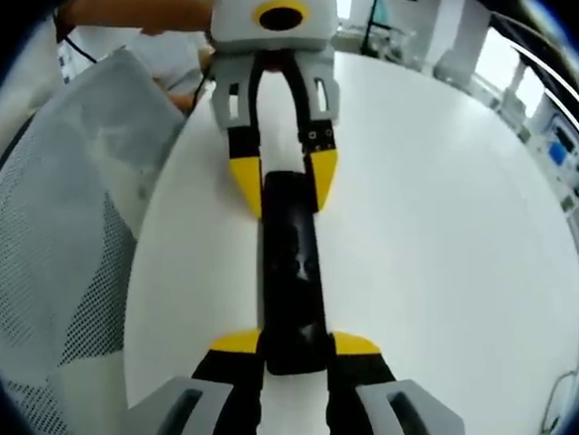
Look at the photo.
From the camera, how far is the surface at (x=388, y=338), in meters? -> 0.116 meters, roughly.
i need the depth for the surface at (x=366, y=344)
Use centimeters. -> Estimated at 8.2 centimeters.
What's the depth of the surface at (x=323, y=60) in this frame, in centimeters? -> The camera is 12.3 centimeters from the surface at (x=323, y=60).
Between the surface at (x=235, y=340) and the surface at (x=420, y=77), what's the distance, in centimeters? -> Roughly 82.3 centimeters in a straight line.
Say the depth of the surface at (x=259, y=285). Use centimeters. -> About 13.5 centimeters.
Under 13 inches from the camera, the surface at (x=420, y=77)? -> No
